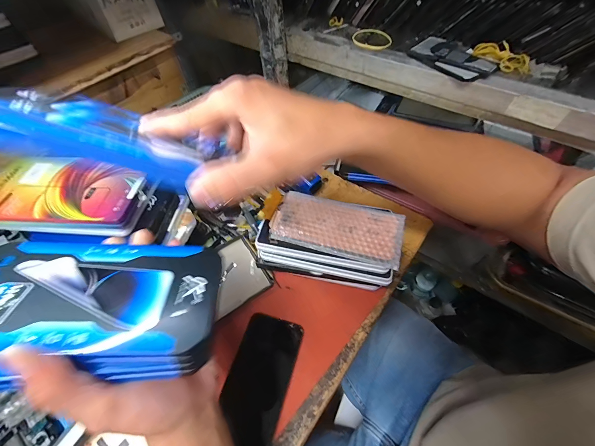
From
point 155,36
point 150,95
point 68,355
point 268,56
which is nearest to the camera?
point 68,355

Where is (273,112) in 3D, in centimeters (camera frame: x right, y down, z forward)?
(-1.6, -7.5, 19.2)

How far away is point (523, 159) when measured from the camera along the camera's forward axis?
0.27 metres

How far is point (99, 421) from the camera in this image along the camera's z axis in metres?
0.16

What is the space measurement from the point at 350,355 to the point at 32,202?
407 millimetres

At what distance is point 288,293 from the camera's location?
16.13 inches

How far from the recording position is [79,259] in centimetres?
21.6

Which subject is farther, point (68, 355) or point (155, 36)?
point (155, 36)

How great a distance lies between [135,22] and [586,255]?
651 millimetres

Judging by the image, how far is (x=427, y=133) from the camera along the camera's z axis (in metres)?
0.23

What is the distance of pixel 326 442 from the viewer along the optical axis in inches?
18.75

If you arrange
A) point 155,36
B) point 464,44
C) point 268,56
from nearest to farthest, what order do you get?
point 464,44
point 268,56
point 155,36

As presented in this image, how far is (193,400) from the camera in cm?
20.4

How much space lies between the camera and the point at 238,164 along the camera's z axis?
180 mm

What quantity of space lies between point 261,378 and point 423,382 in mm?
285

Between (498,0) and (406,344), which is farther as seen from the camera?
(406,344)

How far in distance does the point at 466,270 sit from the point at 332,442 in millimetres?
414

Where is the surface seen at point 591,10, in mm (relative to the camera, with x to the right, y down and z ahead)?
(274, -198, 263)

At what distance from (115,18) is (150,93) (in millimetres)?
128

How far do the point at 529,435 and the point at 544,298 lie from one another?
13.64 inches

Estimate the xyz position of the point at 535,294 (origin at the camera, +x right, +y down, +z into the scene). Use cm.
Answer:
(41.9, 12.7, 49.8)

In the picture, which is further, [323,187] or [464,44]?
[323,187]

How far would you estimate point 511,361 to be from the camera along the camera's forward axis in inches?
30.75
